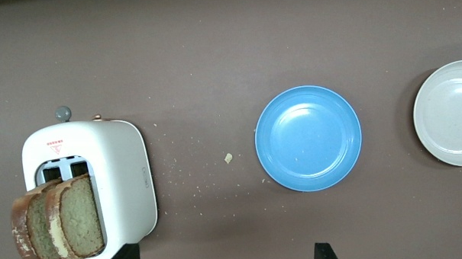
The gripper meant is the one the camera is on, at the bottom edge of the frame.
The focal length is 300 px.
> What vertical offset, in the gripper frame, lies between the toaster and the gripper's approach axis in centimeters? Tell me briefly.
Go 2.4 centimeters up.
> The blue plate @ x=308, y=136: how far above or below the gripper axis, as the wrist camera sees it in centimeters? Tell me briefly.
Around 2.9 centimeters up, I think.
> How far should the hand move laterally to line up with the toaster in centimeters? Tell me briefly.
I'd say 20.3 centimeters to the left.
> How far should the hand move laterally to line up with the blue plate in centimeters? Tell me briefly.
I'd say 12.7 centimeters to the right.
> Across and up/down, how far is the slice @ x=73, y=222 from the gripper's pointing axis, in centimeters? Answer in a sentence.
The gripper should go 21.5 centimeters to the left and 6.7 centimeters down.
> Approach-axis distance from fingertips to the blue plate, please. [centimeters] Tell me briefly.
40.8 centimeters.
